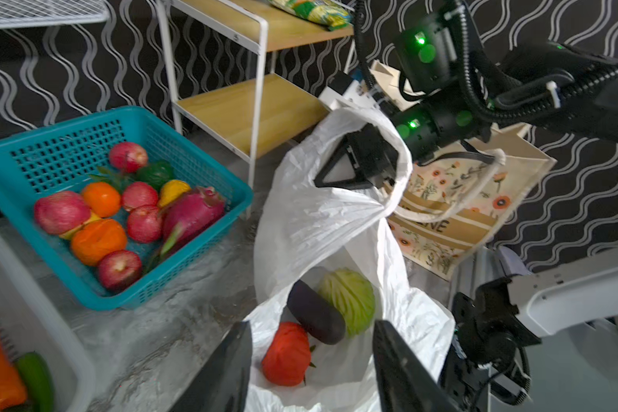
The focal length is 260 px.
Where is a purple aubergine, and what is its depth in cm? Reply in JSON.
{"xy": [315, 313], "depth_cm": 36.3}
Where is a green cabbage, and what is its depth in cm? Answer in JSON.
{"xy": [351, 295], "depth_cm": 40.6}
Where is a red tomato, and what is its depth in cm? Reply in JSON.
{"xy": [286, 353], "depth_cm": 33.7}
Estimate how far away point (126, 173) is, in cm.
51.1
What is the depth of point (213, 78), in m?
0.716
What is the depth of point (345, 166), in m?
0.299
